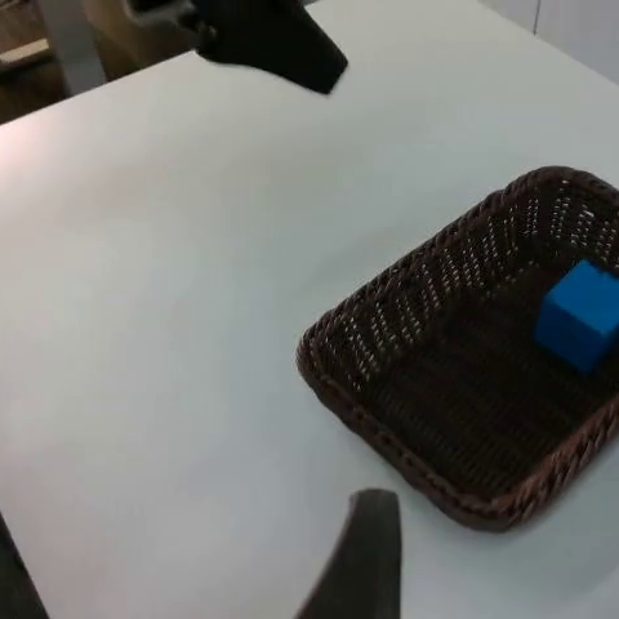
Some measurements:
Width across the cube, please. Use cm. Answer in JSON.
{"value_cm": 5.6}
